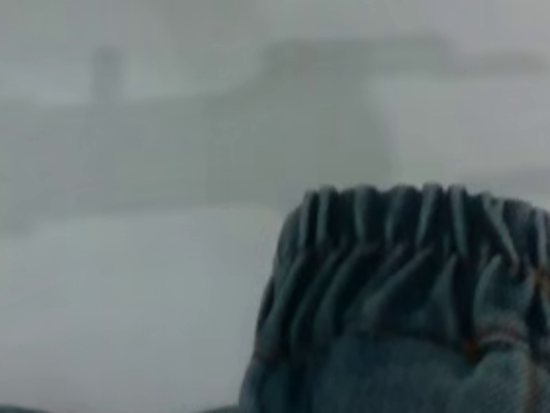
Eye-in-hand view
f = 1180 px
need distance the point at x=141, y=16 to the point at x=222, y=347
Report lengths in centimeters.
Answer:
13.6 centimeters
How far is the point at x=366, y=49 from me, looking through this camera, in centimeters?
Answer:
38.7 centimeters
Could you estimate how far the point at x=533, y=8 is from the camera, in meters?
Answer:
0.406 meters
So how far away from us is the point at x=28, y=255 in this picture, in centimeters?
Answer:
32.1 centimeters
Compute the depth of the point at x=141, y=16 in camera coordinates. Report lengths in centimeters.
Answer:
39.2 centimeters
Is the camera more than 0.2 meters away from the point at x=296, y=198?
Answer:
yes
